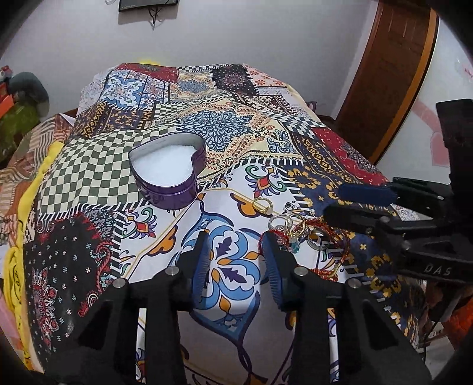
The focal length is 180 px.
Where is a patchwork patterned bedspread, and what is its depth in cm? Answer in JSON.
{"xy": [92, 230], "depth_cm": 14.8}
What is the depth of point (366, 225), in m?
0.100
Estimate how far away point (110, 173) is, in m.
0.209
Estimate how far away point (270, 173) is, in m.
0.197
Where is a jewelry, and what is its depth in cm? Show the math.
Position in the image: (266, 210)
Opposite edges: (252, 202), (272, 208)
Size in the image = √((272 − 252)² + (208 − 202)²) = 21 px
Actual size ≈ 2.0 cm
Distance from the camera = focal length × actual size ÷ size in the image = 180 × 2.0 ÷ 21 = 17.1 cm
